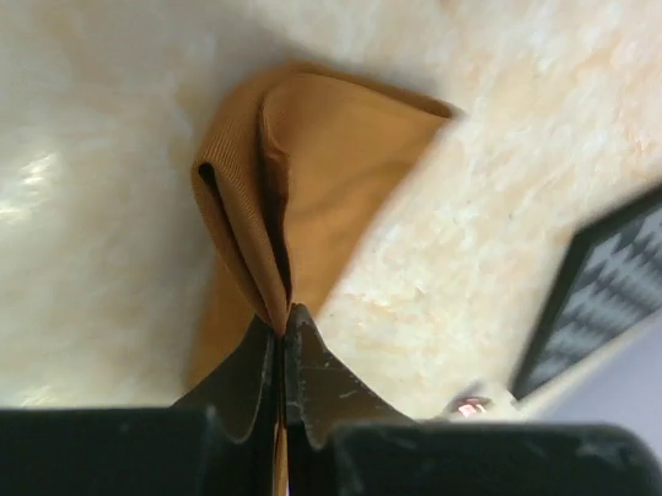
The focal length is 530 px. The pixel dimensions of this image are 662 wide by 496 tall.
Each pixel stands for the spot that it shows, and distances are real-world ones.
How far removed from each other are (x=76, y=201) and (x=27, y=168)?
24 millimetres

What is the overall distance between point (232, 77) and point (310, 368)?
0.148 meters

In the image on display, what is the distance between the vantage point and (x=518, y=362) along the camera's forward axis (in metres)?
0.686

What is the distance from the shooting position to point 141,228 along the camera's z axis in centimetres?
23.0

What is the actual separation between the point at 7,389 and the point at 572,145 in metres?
0.391

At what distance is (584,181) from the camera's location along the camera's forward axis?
44.6cm

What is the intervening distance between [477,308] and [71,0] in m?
0.425

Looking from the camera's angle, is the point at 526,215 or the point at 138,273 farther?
the point at 526,215

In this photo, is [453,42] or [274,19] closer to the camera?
[274,19]

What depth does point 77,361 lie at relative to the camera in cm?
26.0

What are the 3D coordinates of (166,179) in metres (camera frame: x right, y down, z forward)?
(-0.070, -0.029, 0.221)

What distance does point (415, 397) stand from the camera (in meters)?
0.572

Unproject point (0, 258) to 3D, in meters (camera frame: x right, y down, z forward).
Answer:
(-0.132, 0.004, 0.200)

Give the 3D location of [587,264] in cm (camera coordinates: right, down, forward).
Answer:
(23.9, 1.6, 51.9)

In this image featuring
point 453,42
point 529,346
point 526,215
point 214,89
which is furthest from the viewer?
point 529,346

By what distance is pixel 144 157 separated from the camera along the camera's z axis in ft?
0.682

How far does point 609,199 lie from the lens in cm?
50.3

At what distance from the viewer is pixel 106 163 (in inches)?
7.87

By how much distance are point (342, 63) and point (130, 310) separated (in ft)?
0.510

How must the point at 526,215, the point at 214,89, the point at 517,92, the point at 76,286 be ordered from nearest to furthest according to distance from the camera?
the point at 214,89 → the point at 76,286 → the point at 517,92 → the point at 526,215

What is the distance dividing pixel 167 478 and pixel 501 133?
33.8 centimetres

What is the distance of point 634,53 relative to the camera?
14.20 inches
